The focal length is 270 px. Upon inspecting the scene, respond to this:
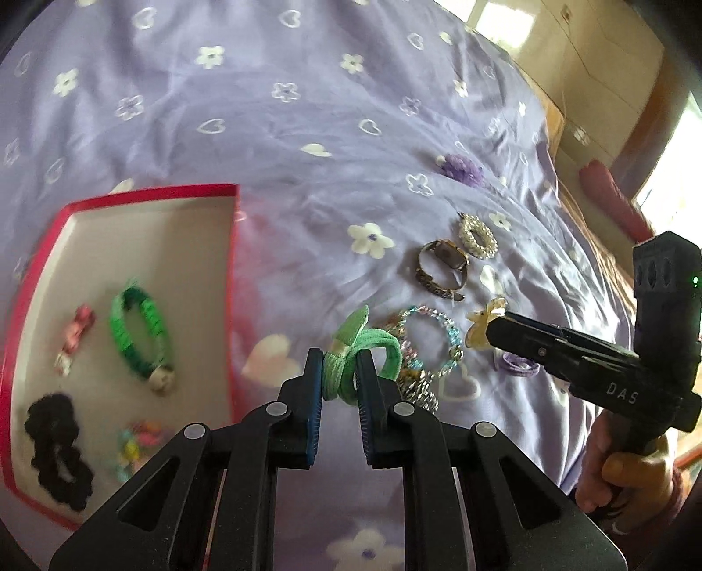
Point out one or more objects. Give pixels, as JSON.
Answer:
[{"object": "silver chain", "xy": [417, 390]}, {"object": "purple hair tie", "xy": [519, 364]}, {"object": "red-rimmed box", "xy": [228, 272]}, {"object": "green bracelet", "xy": [140, 333]}, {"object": "mint-green hair tie", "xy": [338, 372]}, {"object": "beaded bracelet", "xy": [434, 338]}]

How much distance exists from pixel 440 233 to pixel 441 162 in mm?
206

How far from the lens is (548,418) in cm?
17.2

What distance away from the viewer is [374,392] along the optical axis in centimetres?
9.0

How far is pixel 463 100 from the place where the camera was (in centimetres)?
43.3

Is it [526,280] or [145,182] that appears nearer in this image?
[145,182]

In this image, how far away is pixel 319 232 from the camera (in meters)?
0.25

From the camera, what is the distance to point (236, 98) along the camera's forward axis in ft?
1.01

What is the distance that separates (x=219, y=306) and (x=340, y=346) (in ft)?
0.36

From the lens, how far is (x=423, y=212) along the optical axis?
0.971ft

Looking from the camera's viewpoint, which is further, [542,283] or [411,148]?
[411,148]

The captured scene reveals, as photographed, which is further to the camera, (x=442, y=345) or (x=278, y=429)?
(x=442, y=345)

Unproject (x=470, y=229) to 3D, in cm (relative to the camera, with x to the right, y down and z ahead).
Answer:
(16.6, -7.5, 30.6)

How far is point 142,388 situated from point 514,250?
42.0 cm

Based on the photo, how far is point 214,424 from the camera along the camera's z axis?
13.8 cm

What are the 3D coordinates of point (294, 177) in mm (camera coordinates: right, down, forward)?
(-48, -122, 275)

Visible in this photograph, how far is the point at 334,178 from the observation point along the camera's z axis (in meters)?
0.29

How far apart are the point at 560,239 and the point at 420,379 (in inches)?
25.02
